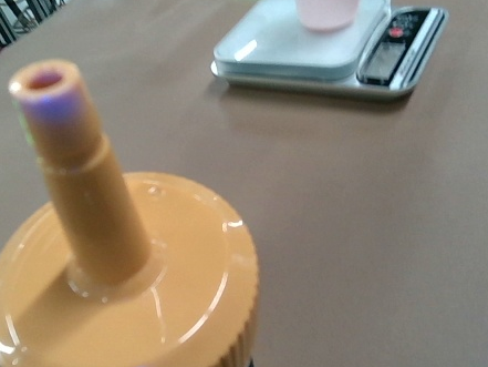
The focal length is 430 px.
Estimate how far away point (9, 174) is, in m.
0.452
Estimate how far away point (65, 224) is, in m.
0.079
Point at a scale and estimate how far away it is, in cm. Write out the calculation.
Position in the image: (374, 58)
Edge pixels: (231, 31), (432, 51)
Size in pixels = √((432 - 231)² + (51 - 31)²) = 202 px
True size ≈ 19.6 cm
Depth = focal length · true size / size in pixels = 430 · 19.6 / 202 = 41.7 cm
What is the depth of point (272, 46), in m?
0.416
